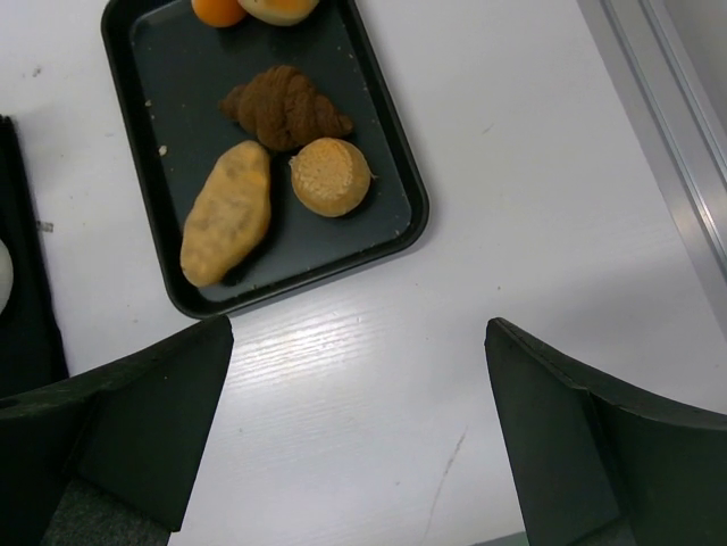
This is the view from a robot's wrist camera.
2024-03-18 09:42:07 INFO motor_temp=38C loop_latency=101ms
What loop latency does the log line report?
The log line reports a loop latency of 101 ms.

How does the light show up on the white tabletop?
It makes a soft, bright reflection on the tabletop near the lower edge of the tray.

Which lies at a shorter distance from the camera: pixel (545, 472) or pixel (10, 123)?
pixel (545, 472)

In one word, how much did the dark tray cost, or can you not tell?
Unknown

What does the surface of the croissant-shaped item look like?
It has curved, twisted ridges running across it.

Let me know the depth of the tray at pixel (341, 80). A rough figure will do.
0.41 meters

